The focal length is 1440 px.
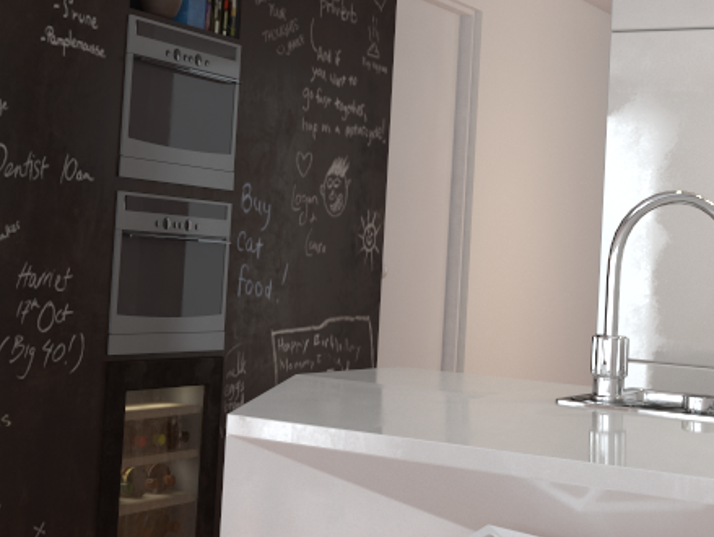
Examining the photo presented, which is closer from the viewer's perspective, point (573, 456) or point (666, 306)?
point (573, 456)

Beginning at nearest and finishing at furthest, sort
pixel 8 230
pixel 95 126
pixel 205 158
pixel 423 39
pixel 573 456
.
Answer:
pixel 573 456 → pixel 8 230 → pixel 95 126 → pixel 205 158 → pixel 423 39

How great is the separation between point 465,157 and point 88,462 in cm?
274

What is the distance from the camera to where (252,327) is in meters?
4.71

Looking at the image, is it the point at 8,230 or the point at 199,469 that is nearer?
the point at 8,230

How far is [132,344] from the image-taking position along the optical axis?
4.12m

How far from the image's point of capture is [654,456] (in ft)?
7.17

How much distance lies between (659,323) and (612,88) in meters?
0.66

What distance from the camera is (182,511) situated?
440 centimetres

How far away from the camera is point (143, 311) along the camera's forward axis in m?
4.16

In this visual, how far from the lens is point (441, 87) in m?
6.11

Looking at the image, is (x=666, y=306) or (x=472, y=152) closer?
(x=666, y=306)

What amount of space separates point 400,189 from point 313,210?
34.6 inches

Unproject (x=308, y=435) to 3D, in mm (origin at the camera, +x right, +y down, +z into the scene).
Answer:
(-80, 266, 2336)

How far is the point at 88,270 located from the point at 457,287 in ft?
8.41

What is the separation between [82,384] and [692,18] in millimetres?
1949

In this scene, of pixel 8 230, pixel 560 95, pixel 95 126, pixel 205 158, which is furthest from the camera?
pixel 560 95

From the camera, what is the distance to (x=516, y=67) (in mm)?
6582

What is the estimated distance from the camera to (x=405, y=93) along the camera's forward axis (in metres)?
5.81

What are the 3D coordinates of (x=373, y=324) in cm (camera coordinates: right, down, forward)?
(6, 21, 545)

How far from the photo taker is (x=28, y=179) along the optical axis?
145 inches

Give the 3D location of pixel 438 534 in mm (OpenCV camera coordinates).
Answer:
(124, 413, 2296)

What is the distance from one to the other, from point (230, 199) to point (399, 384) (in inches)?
72.0
